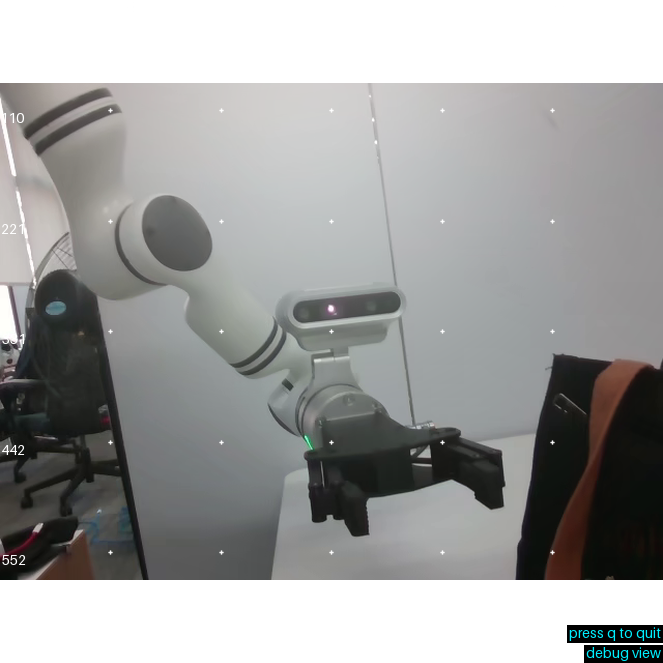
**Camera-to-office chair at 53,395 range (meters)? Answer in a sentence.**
It's about 2.017 m away.

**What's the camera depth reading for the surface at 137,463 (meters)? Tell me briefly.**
Estimated at 0.850 m.

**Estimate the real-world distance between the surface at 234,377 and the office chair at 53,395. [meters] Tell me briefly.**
Around 1.419 m, point to point.

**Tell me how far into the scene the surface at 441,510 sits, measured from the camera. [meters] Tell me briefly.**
0.711 m.

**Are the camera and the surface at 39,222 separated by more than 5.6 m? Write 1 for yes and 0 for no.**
0

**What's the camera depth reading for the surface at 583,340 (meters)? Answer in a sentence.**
It's 0.856 m away.

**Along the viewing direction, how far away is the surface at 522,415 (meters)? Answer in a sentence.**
I'd say 0.865 m.

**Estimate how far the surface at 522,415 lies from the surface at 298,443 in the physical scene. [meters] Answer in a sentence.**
I'd say 0.309 m.

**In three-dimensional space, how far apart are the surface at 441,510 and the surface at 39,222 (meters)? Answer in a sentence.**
I'd say 3.007 m.

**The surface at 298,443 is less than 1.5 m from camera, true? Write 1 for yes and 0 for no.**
1

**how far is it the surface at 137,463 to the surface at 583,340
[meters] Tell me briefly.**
roughly 0.625 m

